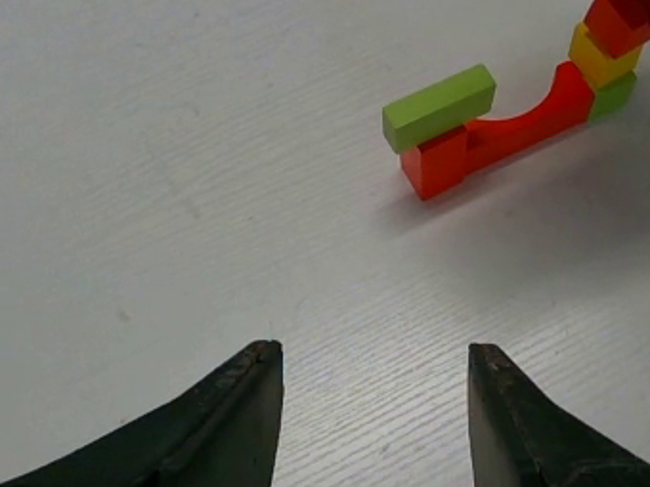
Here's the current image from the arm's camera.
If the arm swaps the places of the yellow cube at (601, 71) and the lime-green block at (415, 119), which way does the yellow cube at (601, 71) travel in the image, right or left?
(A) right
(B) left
(B)
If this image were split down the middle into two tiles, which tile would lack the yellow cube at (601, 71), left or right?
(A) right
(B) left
(B)
